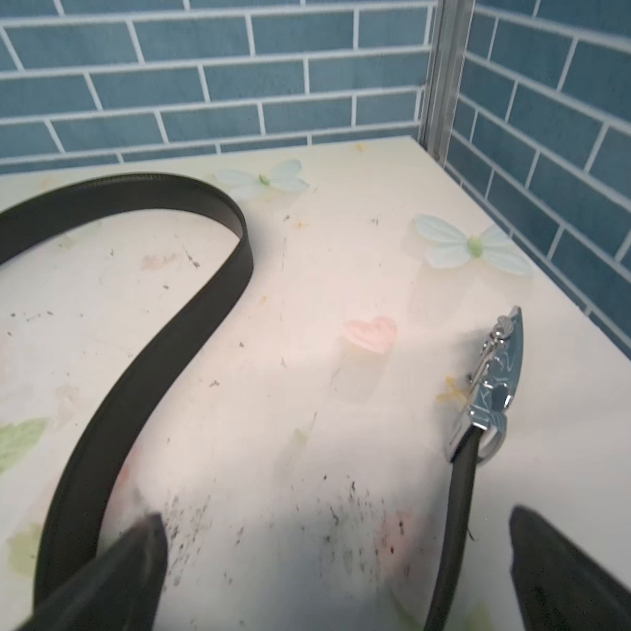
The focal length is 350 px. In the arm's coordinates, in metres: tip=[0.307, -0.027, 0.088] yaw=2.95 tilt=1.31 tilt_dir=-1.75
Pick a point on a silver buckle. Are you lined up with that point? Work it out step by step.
Silver buckle: pixel (492, 377)
Spot straight below the gripper: (332, 604)
Offset right in the image ≈ 0.089 m
Offset up in the image ≈ 0.092 m
Image right, in the arm's axes = (cos(yaw), sin(yaw)) = (cos(2.95), sin(2.95)) = (-0.982, 0.190)
Image up, in the arm's axes = (-sin(yaw), cos(yaw)) = (-0.190, -0.982)
Move = offset right * image right + offset up * image up = 0.089 * (-0.982, 0.190) + 0.092 * (-0.190, -0.982) = (-0.105, -0.073) m
New position = tip + move = (0.307, -0.027) + (-0.105, -0.073) = (0.202, -0.100) m
Length of the move = sqrt((-0.105)^2 + (-0.073)^2) = 0.128 m
Lined up (within 0.02 m)? 0.128 >= 0.02, so no
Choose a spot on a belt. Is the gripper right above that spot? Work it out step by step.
Belt: pixel (118, 191)
Spot straight below the gripper: (332, 604)
Offset right in the image ≈ -0.214 m
Offset up in the image ≈ 0.309 m
Image right, in the arm's axes = (cos(yaw), sin(yaw)) = (cos(2.95), sin(2.95)) = (-0.982, 0.190)
Image up, in the arm's axes = (-sin(yaw), cos(yaw)) = (-0.190, -0.982)
Move = offset right * image right + offset up * image up = -0.214 * (-0.982, 0.190) + 0.309 * (-0.190, -0.982) = (0.151, -0.344) m
New position = tip + move = (0.307, -0.027) + (0.151, -0.344) = (0.458, -0.371) m
Length of the move = sqrt(0.151^2 + (-0.344)^2) = 0.376 m
Lined up (within 0.02 m)? 0.376 >= 0.02, so no
